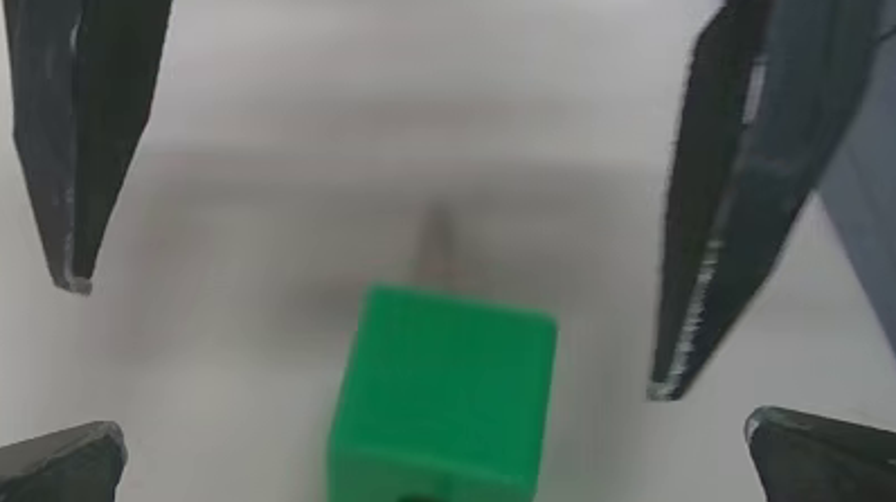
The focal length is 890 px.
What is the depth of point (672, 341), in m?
0.11
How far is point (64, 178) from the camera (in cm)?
10.3
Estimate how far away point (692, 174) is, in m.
0.11
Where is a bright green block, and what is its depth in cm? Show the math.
Pixel: (440, 417)
Endpoints: (339, 404), (542, 444)
Span in the image = √((542 - 339)² + (444 - 404)²) = 207 px
True span ≈ 2.7 cm
Distance = focal length · true span / span in the image = 890 · 2.7 / 207 = 11.6 cm
